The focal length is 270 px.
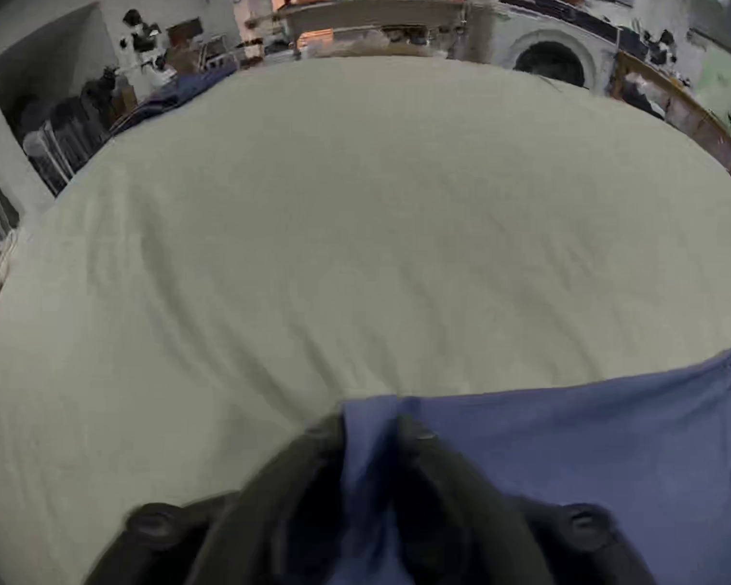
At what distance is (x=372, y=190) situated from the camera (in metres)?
0.179

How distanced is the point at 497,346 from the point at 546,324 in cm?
3.3

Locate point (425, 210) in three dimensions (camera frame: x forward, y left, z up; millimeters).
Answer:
(167, -38, 52)

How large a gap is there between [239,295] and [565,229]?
0.701ft

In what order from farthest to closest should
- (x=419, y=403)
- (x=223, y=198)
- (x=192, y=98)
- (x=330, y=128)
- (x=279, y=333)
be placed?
(x=192, y=98), (x=330, y=128), (x=223, y=198), (x=279, y=333), (x=419, y=403)

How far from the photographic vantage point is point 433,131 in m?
0.227

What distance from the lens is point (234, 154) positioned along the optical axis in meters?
0.225

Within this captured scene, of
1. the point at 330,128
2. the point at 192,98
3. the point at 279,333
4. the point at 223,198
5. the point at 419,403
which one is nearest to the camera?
the point at 419,403

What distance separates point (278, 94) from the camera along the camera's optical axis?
322 mm

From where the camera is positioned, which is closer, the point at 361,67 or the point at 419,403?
the point at 419,403

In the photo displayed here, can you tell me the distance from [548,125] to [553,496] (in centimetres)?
37.4

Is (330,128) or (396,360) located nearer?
(396,360)

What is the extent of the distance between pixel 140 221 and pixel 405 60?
55.7 centimetres

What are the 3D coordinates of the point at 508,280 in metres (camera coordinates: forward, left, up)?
(0.137, -0.078, 0.007)

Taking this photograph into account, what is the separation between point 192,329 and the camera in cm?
13.0

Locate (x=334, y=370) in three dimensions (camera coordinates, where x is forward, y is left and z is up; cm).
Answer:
(11.8, 1.4, -3.4)

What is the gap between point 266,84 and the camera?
374 millimetres

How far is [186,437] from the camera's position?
10.0 centimetres

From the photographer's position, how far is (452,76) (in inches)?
13.76

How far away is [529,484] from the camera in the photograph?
7.0 cm

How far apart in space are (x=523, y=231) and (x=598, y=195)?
11.8 cm

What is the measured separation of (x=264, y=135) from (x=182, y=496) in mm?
301
